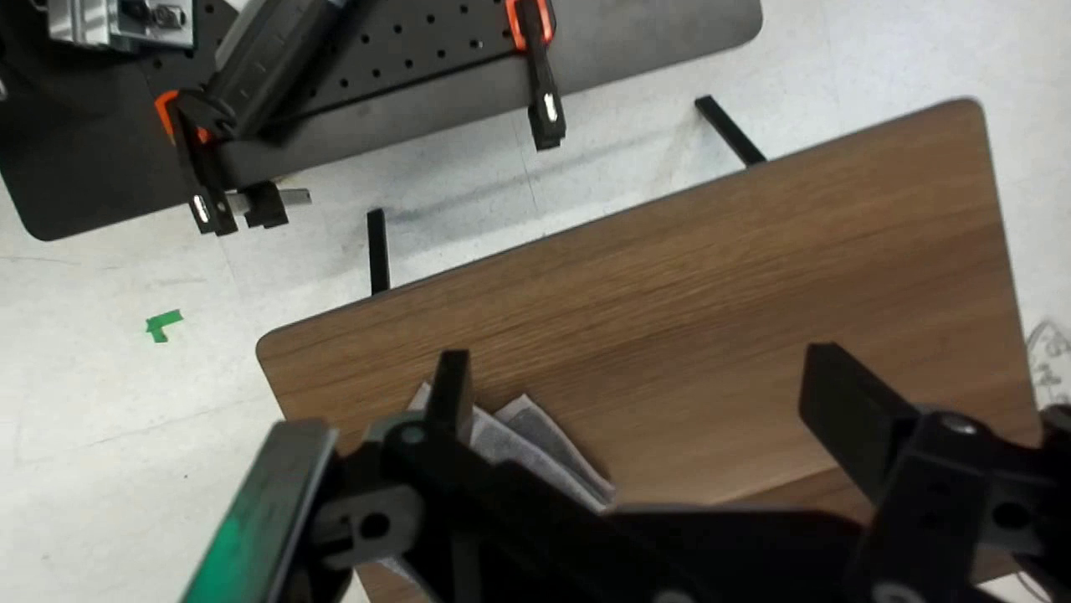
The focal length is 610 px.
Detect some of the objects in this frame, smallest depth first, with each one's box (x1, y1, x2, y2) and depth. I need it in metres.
black orange clamp: [506, 0, 566, 151]; 0.457 m
gray cloth: [408, 384, 616, 512]; 0.535 m
green tape: [146, 309, 183, 343]; 1.236 m

